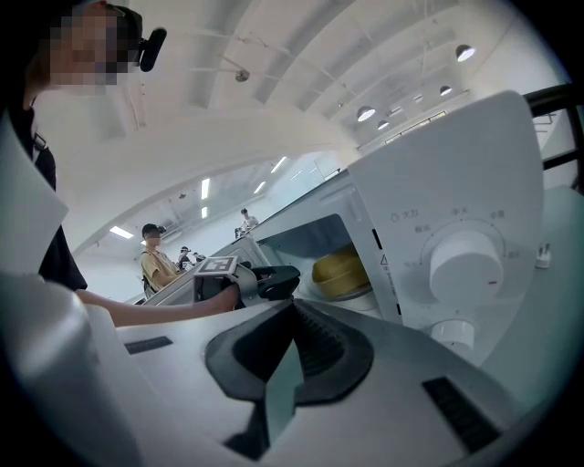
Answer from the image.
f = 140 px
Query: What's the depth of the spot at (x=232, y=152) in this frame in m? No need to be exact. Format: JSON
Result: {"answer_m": 2.0}
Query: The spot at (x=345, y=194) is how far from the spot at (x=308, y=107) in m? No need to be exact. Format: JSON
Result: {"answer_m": 4.8}
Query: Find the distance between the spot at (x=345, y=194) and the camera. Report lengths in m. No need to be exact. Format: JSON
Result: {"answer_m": 0.1}
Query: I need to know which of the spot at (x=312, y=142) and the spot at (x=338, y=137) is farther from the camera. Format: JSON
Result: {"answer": "spot at (x=338, y=137)"}
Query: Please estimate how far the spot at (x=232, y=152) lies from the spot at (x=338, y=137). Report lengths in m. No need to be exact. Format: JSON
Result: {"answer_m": 3.9}
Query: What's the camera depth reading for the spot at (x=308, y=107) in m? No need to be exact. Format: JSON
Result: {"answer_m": 3.2}
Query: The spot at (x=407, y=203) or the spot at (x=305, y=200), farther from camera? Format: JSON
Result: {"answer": "spot at (x=305, y=200)"}
